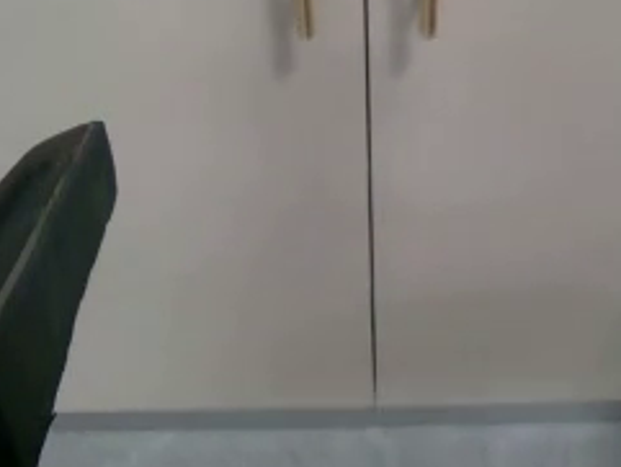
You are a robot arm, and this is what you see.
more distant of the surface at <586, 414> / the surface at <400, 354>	surface at <586, 414>
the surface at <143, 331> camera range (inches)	32
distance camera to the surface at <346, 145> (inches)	26
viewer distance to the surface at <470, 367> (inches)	33
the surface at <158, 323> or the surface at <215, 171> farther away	surface at <158, 323>
